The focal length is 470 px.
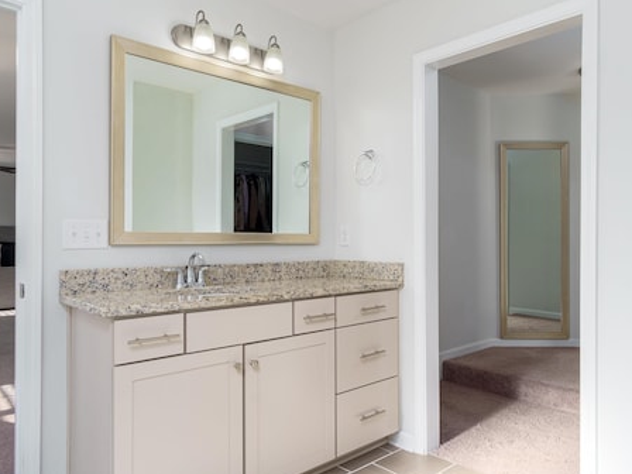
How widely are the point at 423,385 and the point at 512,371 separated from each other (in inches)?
48.9

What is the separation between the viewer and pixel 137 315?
1.65m

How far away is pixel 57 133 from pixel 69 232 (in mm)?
399

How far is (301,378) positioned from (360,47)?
1.92m

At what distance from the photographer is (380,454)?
8.05ft

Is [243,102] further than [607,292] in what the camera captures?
Yes

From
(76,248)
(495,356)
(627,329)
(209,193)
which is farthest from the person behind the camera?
(495,356)

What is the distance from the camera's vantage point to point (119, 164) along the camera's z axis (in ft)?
7.01

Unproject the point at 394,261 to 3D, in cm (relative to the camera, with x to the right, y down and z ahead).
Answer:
(44, 14, 259)

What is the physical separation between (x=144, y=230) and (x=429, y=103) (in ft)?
5.10

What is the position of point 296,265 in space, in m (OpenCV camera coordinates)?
(-0.10, 0.17, 2.78)

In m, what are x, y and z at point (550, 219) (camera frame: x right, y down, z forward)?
(2.25, -0.17, 4.32)

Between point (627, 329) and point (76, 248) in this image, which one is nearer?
point (627, 329)

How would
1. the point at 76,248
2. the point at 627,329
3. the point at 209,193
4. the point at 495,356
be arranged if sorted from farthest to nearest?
the point at 495,356 → the point at 209,193 → the point at 76,248 → the point at 627,329

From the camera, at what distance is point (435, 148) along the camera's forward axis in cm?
248

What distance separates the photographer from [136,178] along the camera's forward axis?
2199 millimetres

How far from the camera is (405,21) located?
8.31 feet

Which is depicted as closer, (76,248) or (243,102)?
(76,248)

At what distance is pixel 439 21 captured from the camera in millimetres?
2357

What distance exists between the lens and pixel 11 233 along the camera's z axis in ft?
25.1

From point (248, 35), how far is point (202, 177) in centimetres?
82

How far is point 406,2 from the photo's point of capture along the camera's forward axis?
2.52m

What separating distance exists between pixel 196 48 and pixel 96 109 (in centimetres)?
55
